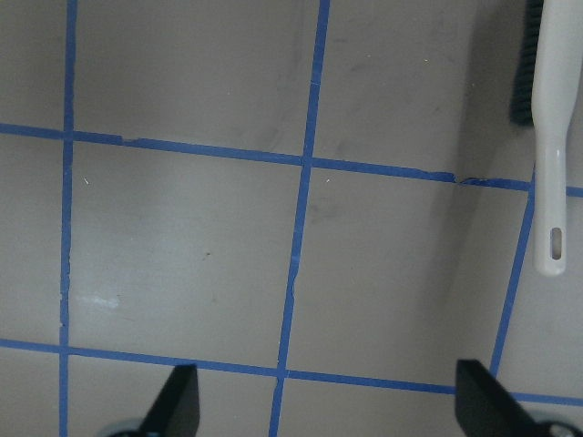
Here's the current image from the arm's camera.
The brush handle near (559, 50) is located 35.5cm from the end effector's fingertips.
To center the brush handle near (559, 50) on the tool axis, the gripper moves 21.3cm to the right and 18.1cm up.
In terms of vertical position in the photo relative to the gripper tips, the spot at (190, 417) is further down.
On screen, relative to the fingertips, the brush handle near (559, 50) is higher.
